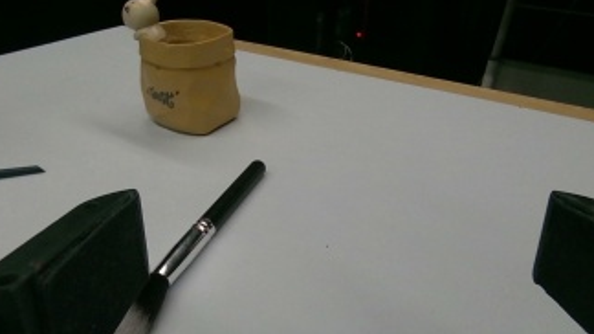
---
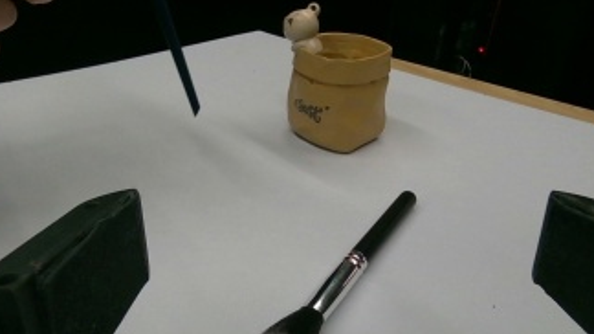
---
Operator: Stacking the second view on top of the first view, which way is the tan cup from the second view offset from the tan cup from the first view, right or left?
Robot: right
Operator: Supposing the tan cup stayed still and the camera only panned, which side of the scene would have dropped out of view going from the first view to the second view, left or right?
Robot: right
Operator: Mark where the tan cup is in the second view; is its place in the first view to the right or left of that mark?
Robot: left
